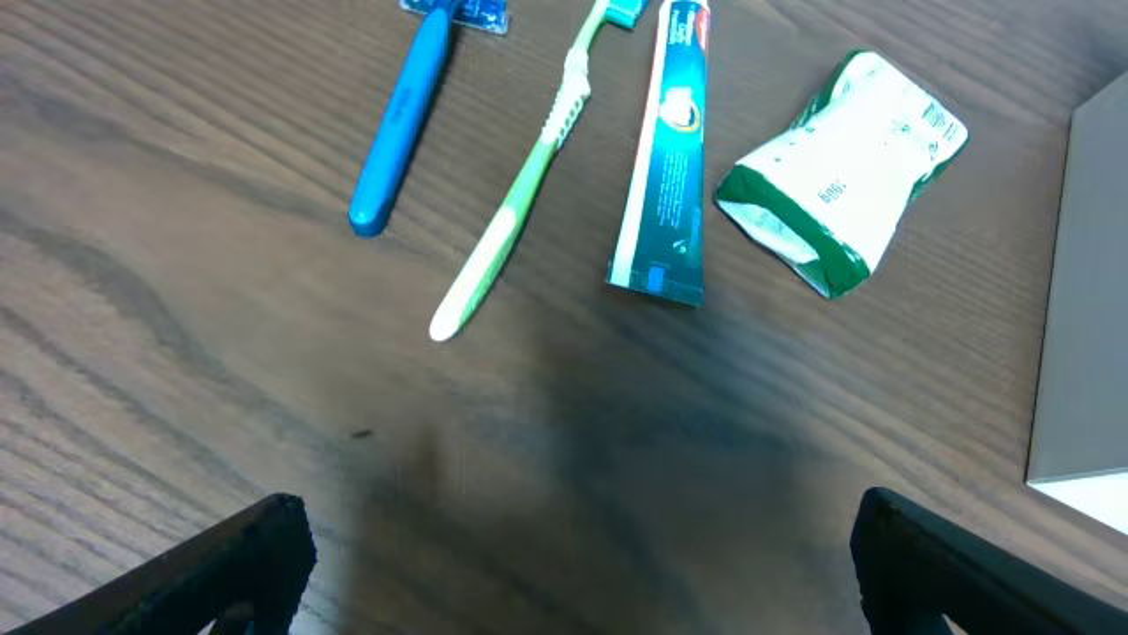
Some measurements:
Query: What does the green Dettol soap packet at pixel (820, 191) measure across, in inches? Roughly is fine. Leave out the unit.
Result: 2
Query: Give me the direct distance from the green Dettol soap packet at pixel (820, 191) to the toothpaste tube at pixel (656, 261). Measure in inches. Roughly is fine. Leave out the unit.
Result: 2
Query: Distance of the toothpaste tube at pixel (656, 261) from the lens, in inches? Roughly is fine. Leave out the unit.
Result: 8
